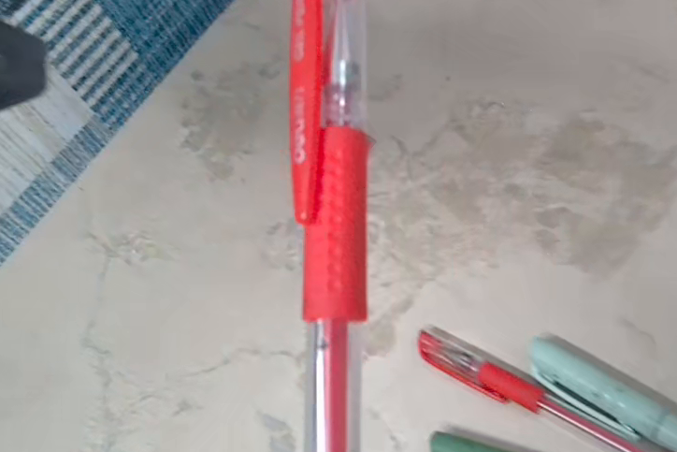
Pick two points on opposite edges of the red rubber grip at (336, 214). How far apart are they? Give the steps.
True span ≈ 2.8 cm
Opposite edges: (335, 320), (338, 128)
Span in the image = √((338 − 335)² + (320 − 128)²) = 192 px
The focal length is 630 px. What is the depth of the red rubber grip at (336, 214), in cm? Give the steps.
Distance from the camera = focal length × true span / span in the image = 630 × 2.8 / 192 = 9.2 cm
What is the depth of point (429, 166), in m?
0.382
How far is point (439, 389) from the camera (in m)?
0.303
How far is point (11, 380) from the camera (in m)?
0.437
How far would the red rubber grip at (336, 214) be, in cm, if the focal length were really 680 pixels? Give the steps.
Distance from the camera = focal length × true span / span in the image = 680 × 2.8 / 192 = 9.9 cm
